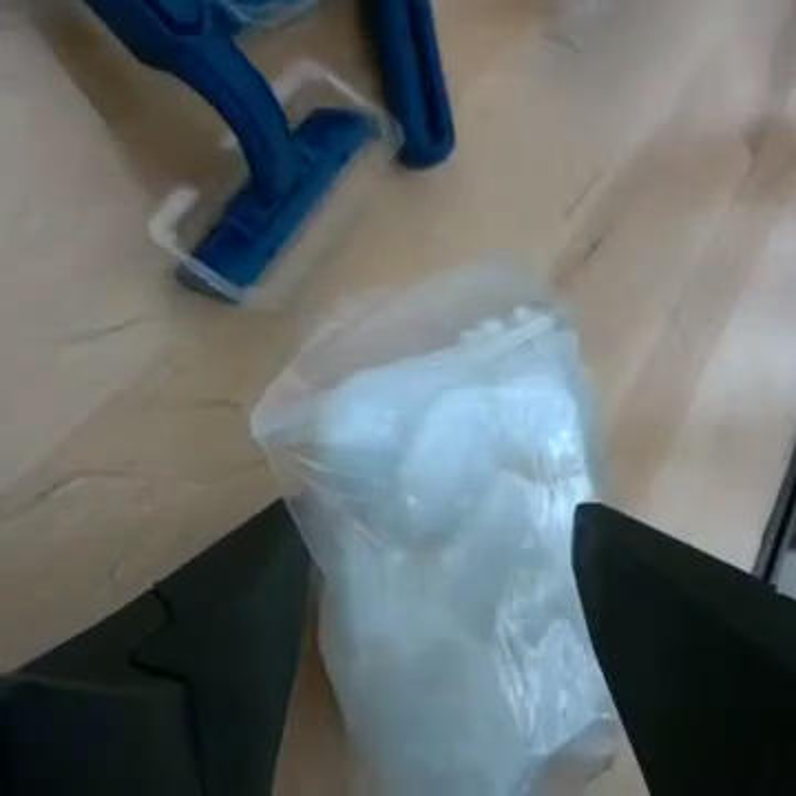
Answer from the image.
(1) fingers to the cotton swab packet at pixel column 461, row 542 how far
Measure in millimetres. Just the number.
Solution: 6
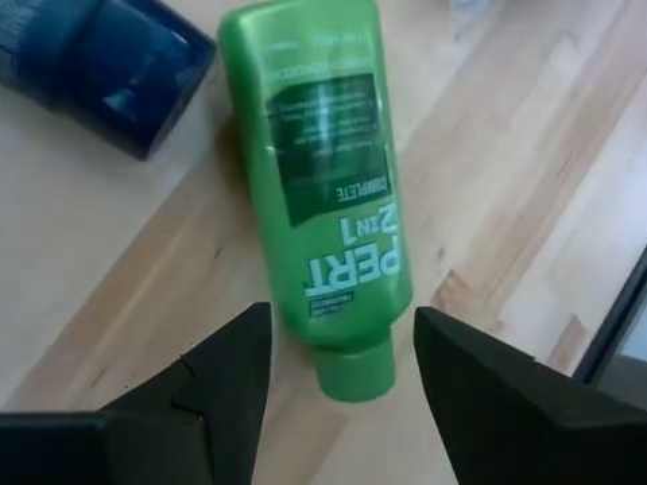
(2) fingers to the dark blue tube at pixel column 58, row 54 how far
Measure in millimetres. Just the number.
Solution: 82
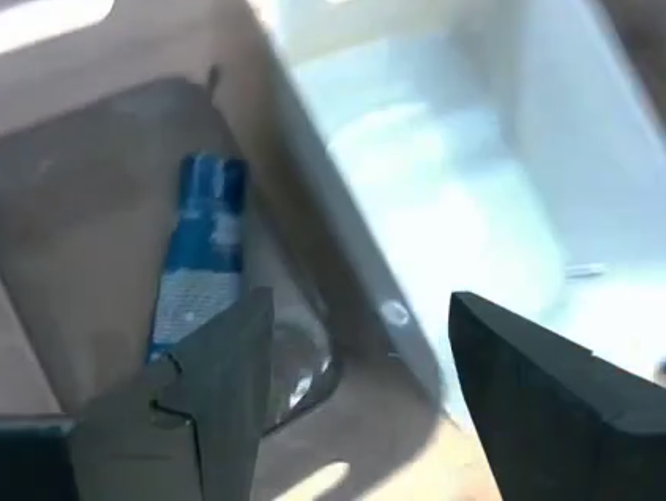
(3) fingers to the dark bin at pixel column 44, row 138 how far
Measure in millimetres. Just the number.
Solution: 192
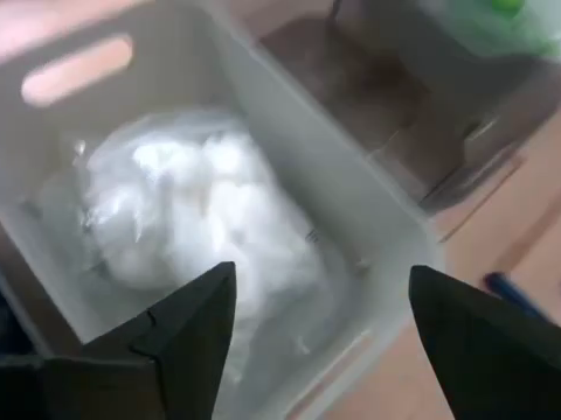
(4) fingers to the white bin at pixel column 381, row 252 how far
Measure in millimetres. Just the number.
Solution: 94
